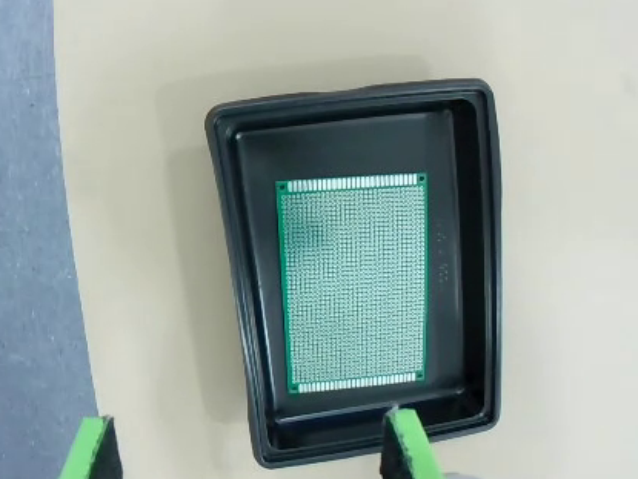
I want to know how far the filled tray @ (239, 270) is from the camera. Use centimetres. Leave out the unit.

25.4

Figure out whether the surface at (275, 435) or the surface at (212, 140) is nearer the camera.

surface at (212, 140)

What is the distance between the camera and the surface at (408, 252) (centimetres)? Leave out the unit.

29.5

What's the distance from my viewpoint to the surface at (388, 215) (centimetres)? Leave out the unit.

28.9

What distance separates the surface at (451, 464) from the camera (centimetres)? Leave out the unit.

33.4

What's the distance to the surface at (400, 244) from the camera position (centimetres)? Leave out the unit.

29.4

The filled tray @ (239, 270) to the surface at (400, 244), how far (centimetres)? Leave out the unit.

9.0

